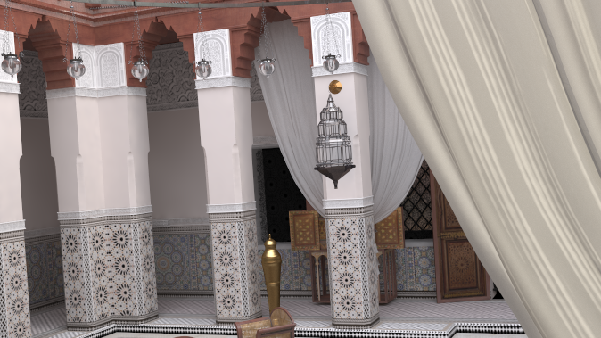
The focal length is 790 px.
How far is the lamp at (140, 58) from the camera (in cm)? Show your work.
Edge pixels: (136, 4), (136, 79)
Physical size ≈ 34.2 cm
Size in pixels = 79 − 4 = 75 px
Distance from the camera = focal length × physical size ÷ size in pixels = 790 × 34.2 ÷ 75 = 360.2 cm
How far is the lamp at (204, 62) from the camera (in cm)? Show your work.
Edge pixels: (200, 4), (207, 79)
Physical size ≈ 36.1 cm
Size in pixels = √((207 − 200)² + (79 − 4)²) = 75 px
Distance from the camera = focal length × physical size ÷ size in pixels = 790 × 36.1 ÷ 75 = 380.3 cm
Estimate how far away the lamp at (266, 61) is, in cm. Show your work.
Edge pixels: (264, 6), (261, 74)
Physical size ≈ 33.2 cm
Size in pixels = √((264 − 261)² + (74 − 6)²) = 68 px
Distance from the camera = focal length × physical size ÷ size in pixels = 790 × 33.2 ÷ 68 = 385.7 cm
